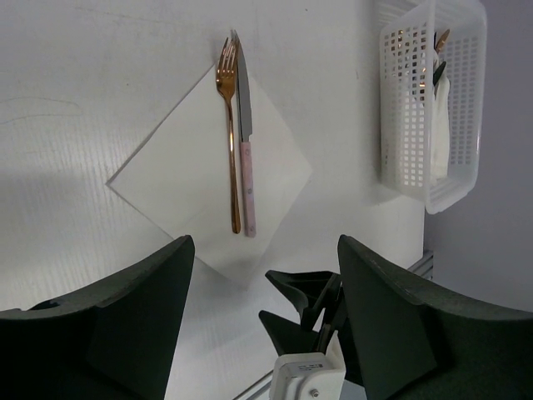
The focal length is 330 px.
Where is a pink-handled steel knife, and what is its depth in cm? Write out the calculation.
Pixel: (243, 89)
Endpoints: (240, 45), (251, 236)
Apparent size = √((251 - 240)² + (236 - 45)²) = 191 px
Real size ≈ 22.1 cm
Depth = focal length × real size / apparent size = 330 × 22.1 / 191 = 38.2 cm
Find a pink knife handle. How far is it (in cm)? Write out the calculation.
Pixel: (245, 145)
Endpoints: (245, 141), (251, 236)
Apparent size = √((251 - 245)² + (236 - 141)²) = 95 px
Real size ≈ 11.5 cm
Depth = focal length × real size / apparent size = 330 × 11.5 / 95 = 39.9 cm
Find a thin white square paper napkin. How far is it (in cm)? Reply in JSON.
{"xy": [175, 181], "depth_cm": 33.0}
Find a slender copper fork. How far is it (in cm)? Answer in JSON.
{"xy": [226, 71], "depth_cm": 34.9}
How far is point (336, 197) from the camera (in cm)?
52.3
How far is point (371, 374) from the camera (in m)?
0.105
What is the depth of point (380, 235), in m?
0.643
